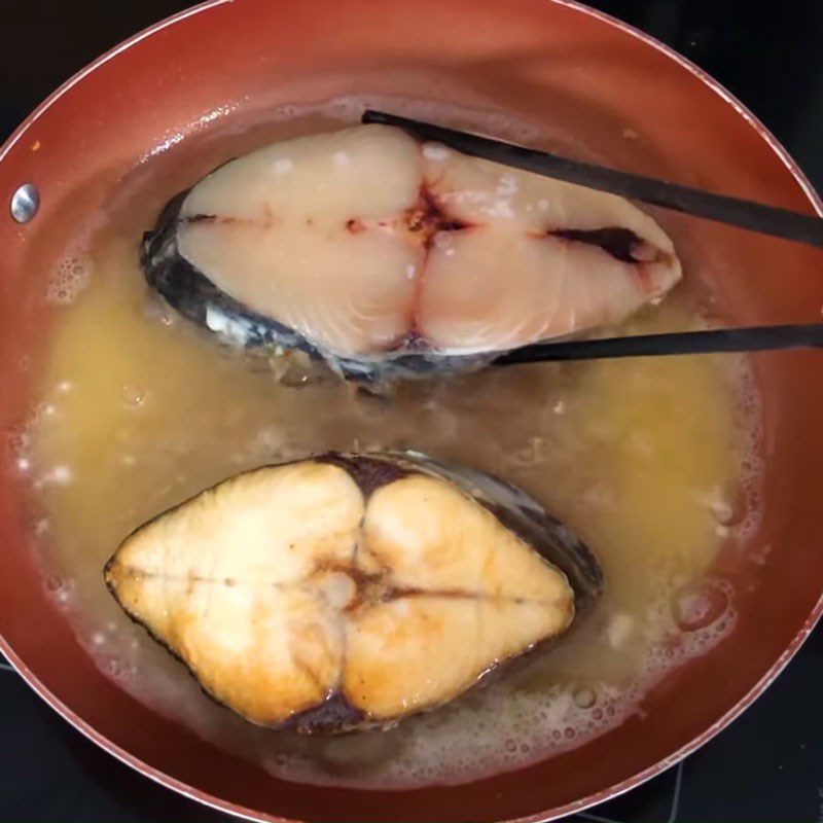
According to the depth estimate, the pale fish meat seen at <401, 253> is 0.476 m from the camera.
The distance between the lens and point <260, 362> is 0.504 m.
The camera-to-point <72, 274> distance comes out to 0.512 m.
